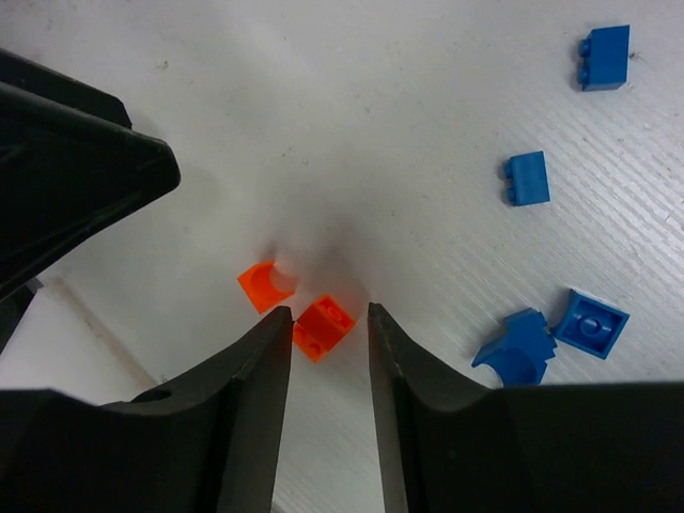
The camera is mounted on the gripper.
how far away is the orange block near <323, 326> from the camera in this shot
A: 154 millimetres B: 73 millimetres
Answer: A
how far away is the point at <24, 165> from the camera in this shot
A: 495 millimetres B: 277 millimetres C: 87 millimetres D: 155 millimetres
Answer: C
how far away is the point at <127, 254> from the camera in this shot
A: 85 millimetres B: 387 millimetres C: 181 millimetres
Answer: C
how far away is the point at <302, 392> from the camera in this shot
A: 82 millimetres B: 167 millimetres C: 339 millimetres
Answer: B
how far away is the point at <224, 381> from the camera in this shot
A: 82 millimetres B: 154 millimetres C: 44 millimetres
Answer: A
how far away is the point at <63, 360> from the camera in this shot
A: 115 millimetres B: 197 millimetres
Answer: B
Report the depth value at the point at <160, 111>.
A: 169 millimetres B: 77 millimetres C: 370 millimetres D: 813 millimetres
Answer: A
